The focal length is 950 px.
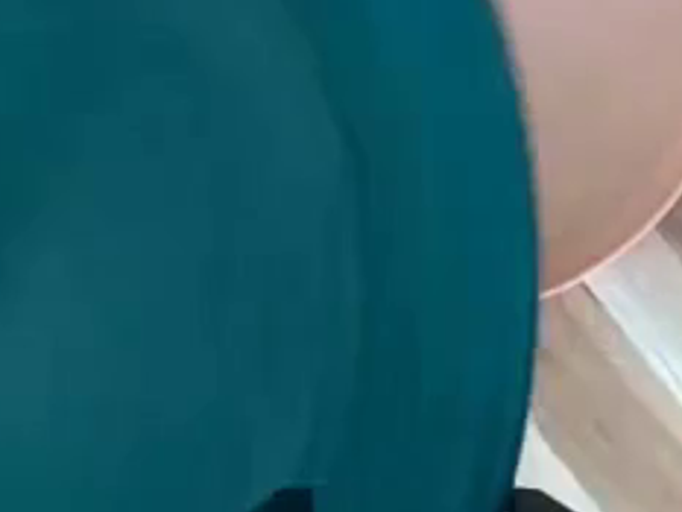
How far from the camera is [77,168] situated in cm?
14.2

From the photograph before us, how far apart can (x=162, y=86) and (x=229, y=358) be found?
4.0 centimetres

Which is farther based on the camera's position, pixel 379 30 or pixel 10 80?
pixel 10 80

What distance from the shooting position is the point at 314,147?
0.437 ft

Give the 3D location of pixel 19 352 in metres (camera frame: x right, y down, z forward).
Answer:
(-0.049, 0.015, 0.143)

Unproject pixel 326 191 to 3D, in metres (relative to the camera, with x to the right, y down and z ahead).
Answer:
(-0.002, -0.009, 0.133)

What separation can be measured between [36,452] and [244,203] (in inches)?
1.93

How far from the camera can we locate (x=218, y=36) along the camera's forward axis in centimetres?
13.6

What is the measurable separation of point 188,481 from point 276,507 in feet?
0.145

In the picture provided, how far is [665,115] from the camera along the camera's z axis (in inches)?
11.50

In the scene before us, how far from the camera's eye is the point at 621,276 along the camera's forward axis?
0.305 meters

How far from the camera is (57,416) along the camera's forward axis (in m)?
0.141

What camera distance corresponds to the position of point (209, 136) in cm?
13.8

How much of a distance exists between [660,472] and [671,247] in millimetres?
73

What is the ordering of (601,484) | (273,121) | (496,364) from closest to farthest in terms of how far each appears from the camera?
(496,364) < (273,121) < (601,484)

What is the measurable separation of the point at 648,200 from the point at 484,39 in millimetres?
187

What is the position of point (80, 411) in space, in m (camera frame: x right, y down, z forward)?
(-0.039, 0.023, 0.140)

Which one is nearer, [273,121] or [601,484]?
[273,121]

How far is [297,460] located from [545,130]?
20.6cm

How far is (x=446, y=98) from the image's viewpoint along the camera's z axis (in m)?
0.119

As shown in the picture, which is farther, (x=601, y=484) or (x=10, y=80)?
(x=601, y=484)

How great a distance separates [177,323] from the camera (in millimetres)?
138

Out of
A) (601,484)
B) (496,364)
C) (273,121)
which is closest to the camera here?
(496,364)
